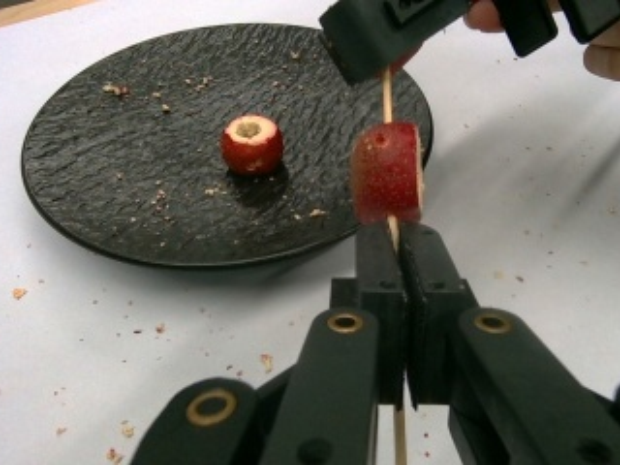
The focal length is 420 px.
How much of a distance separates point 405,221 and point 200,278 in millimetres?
115

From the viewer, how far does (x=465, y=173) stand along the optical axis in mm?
229

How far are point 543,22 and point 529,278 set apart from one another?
4.18 inches

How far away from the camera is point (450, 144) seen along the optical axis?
0.246 m

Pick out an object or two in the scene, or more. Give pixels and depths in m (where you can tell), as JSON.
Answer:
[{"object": "black plate", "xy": [132, 194], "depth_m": 0.207}, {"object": "thin wooden skewer", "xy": [386, 95]}]

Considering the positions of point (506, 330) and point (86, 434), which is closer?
point (506, 330)

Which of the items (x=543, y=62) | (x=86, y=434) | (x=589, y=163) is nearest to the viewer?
(x=86, y=434)

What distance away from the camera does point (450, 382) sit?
7.4 centimetres

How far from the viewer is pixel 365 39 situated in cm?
12.5

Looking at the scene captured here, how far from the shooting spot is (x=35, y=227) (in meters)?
0.214

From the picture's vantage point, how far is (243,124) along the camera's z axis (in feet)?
0.708

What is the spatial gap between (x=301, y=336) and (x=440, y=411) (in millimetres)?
60

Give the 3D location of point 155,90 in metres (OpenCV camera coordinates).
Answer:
(-0.093, -0.087, 0.266)

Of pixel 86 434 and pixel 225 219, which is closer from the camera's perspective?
pixel 86 434

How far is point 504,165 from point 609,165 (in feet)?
0.204

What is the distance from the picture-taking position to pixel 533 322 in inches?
6.62

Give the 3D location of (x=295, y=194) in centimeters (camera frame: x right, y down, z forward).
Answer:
(-0.7, -1.8, 20.5)

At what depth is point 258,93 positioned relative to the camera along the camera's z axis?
0.266 m
